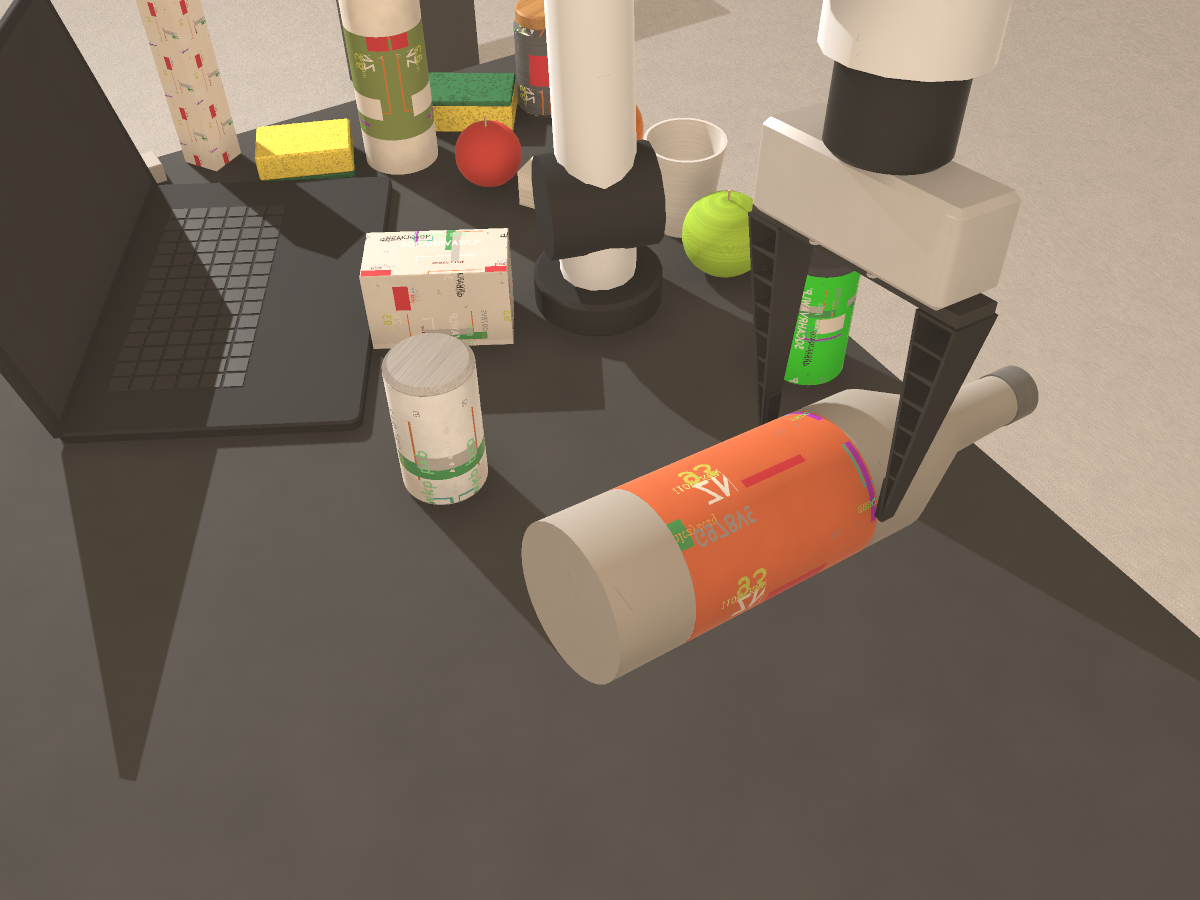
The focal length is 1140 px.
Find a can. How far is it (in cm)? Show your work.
Position in the image: (436, 417)
Edges: (424, 333), (445, 504)
Apparent size = sqrt((445 - 424)^2 + (504 - 333)^2) = 172 px
Actual size ≈ 13.1 cm
Distance = focal length * actual size / apparent size = 1140 * 13.1 / 172 = 86.8 cm
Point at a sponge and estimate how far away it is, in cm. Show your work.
Position in the image: (305, 151)
Edges: (255, 153), (353, 147)
Apparent size = sqrt((353 - 255)^2 + (153 - 147)^2) = 98 px
Actual size ≈ 9.9 cm
Distance = focal length * actual size / apparent size = 1140 * 9.9 / 98 = 115.2 cm
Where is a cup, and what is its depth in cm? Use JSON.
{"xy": [686, 175], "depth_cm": 104.6}
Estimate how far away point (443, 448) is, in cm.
82.4
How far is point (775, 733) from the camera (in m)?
0.73
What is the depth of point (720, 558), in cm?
48.7
